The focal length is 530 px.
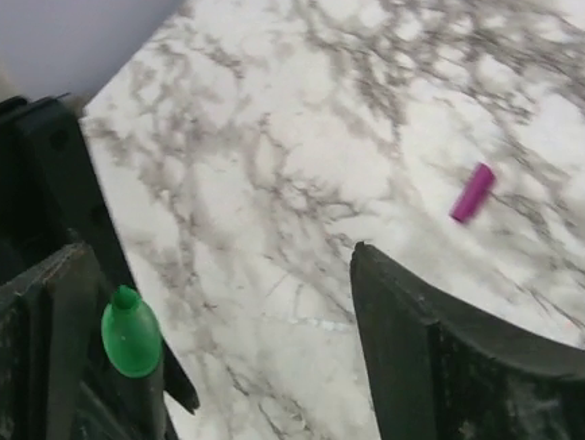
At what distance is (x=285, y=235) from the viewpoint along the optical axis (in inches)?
17.35

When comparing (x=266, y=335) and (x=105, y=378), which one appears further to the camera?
(x=266, y=335)

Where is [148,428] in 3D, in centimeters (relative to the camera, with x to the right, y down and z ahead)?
(-5.0, 7.2, 18.3)

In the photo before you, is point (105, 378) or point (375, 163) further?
point (375, 163)

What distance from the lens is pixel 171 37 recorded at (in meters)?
0.626

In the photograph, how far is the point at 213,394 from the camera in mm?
420

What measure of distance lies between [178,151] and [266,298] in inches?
7.93

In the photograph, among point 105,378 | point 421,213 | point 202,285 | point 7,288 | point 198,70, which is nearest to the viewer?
point 7,288

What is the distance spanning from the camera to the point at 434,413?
89 mm

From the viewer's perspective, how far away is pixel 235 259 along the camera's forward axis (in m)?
0.457

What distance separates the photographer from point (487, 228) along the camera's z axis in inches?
14.34

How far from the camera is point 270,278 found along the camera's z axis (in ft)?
1.420

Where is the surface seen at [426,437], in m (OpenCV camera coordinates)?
(0.022, 0.037, 0.094)

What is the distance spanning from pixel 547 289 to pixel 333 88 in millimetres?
240

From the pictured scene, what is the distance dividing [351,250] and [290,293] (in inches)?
2.30

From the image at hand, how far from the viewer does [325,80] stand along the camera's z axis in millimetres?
479

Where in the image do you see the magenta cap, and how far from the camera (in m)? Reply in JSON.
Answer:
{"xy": [473, 192], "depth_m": 0.366}

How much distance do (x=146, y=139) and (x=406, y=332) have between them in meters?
0.522
